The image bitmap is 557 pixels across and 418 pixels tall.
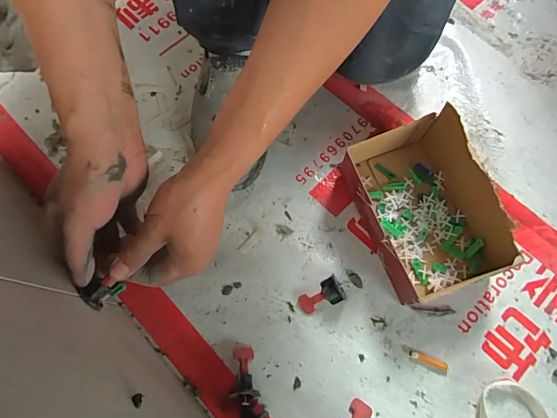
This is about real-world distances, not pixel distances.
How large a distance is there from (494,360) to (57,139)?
62.0cm

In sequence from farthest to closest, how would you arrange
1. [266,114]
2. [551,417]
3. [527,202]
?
1. [527,202]
2. [551,417]
3. [266,114]

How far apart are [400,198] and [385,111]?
135mm

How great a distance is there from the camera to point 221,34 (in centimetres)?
43.2

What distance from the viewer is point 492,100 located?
0.54 metres

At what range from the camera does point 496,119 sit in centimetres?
52.9

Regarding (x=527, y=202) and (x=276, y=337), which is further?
(x=527, y=202)

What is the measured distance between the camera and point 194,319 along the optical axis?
44.9 cm

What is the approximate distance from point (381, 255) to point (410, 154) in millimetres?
141

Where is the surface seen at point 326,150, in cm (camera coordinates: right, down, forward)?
(6.4, -7.9, 52.4)

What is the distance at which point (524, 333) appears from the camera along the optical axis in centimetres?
44.8

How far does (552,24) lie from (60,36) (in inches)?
26.57

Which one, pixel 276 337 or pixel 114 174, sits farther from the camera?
pixel 276 337

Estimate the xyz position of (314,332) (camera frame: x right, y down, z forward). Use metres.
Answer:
(0.041, 0.142, 0.445)

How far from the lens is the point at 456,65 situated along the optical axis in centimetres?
56.1

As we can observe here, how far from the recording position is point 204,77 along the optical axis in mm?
495

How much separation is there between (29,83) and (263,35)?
1.413 feet

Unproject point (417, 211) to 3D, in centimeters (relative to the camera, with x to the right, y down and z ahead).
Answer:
(17.1, 0.3, 48.3)

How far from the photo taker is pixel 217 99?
47.9 cm

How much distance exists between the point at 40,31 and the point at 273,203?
302 mm

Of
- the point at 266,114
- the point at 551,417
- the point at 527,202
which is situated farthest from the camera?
the point at 527,202

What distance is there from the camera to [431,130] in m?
0.47

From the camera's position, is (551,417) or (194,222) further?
(551,417)
